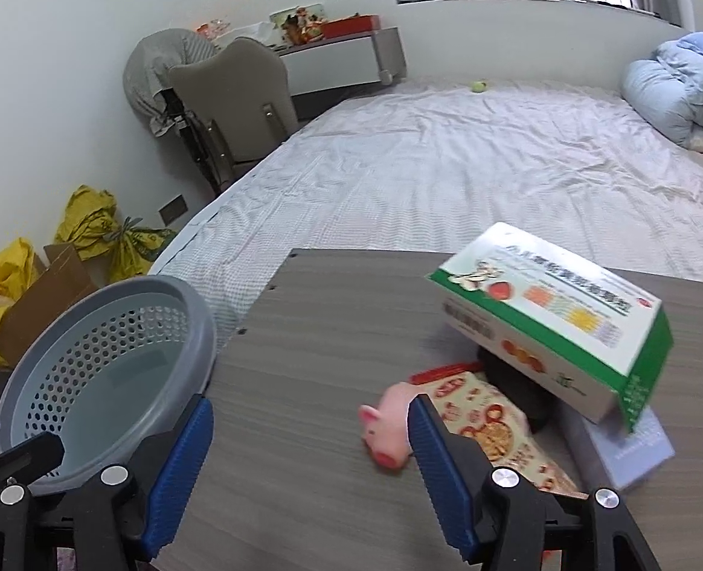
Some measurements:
Q: Distance, point column 295, row 31 to point column 513, row 425 in cm?
A: 179.0 centimetres
Q: How far back from the lens is point column 62, row 417 in cm?
A: 32.7 centimetres
Q: Where along the depth axis is point column 86, row 283, counting from the camera in cm?
A: 93.3 centimetres
Q: Say how far point column 62, row 417 is from point column 86, row 283. I need it in cm.
A: 78.3 centimetres
Q: If I'm looking through this camera, how far away is point column 513, row 425 in cm?
A: 16.7 centimetres
